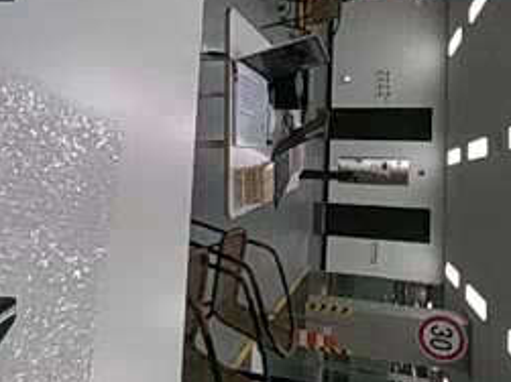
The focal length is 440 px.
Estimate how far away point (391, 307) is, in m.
7.50
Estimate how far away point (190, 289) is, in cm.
171.6
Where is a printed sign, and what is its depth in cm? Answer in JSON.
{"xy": [442, 336], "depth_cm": 423.3}
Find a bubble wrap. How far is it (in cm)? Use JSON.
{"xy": [7, 163], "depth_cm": 32.3}
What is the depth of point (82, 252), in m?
0.41
